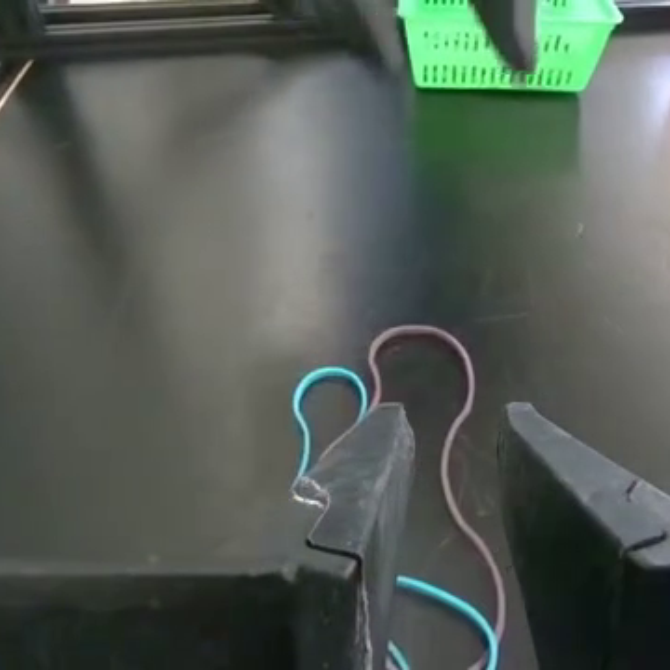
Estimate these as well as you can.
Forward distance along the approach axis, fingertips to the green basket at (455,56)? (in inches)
about 14.7 inches

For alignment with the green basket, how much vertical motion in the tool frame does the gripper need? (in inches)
up 3.5 inches

